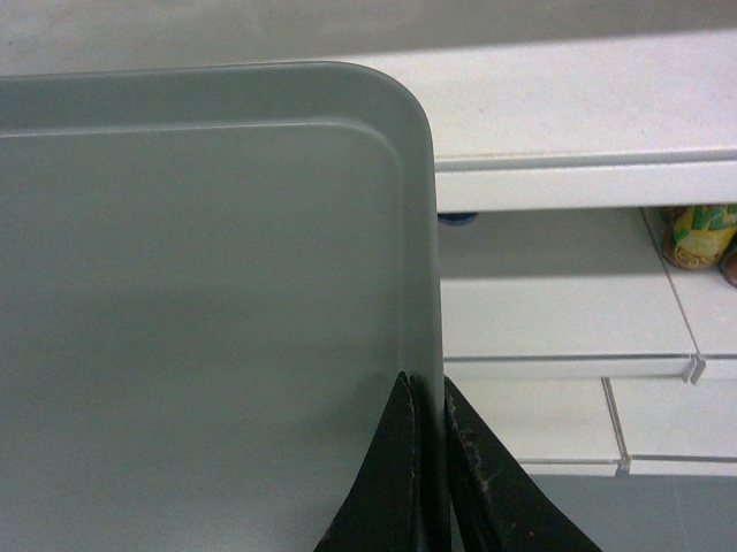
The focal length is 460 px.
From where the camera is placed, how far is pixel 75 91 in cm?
15.0

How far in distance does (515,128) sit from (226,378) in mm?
285

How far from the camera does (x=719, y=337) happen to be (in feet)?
1.794

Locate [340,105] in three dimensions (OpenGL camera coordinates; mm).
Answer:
(-11, 55, -142)

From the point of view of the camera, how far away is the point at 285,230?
128 mm

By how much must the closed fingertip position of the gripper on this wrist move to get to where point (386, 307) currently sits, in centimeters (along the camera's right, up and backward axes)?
(-0.6, 1.7, -1.3)

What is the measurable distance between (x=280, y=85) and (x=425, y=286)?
8.0 cm

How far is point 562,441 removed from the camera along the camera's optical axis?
68.1cm

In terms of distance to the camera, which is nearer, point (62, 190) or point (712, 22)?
point (62, 190)

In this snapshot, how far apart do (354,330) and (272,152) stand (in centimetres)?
6.6

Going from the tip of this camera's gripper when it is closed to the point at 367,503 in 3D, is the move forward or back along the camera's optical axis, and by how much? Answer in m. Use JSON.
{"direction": "back", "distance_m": 0.037}

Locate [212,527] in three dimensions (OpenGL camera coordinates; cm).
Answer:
(-3.5, -5.2, -9.8)

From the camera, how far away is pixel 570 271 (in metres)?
0.609

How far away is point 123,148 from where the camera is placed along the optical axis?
0.146 metres

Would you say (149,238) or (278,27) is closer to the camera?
(149,238)

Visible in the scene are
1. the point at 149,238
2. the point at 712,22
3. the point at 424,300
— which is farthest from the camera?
the point at 712,22

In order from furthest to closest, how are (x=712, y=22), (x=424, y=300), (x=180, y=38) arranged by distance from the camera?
(x=180, y=38), (x=712, y=22), (x=424, y=300)

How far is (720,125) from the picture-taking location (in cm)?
30.8

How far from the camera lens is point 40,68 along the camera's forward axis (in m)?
0.433

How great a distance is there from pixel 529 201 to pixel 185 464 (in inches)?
11.27

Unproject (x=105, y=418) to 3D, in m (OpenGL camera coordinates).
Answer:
(-0.061, -0.030, -0.103)

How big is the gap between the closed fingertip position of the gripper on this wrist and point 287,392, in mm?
29

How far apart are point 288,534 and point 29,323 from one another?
0.280ft

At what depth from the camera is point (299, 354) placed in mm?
110

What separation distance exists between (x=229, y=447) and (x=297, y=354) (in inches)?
0.99

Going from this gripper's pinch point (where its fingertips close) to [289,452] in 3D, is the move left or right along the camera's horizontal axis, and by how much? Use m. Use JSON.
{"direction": "left", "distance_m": 0.027}

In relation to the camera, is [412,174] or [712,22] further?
[712,22]
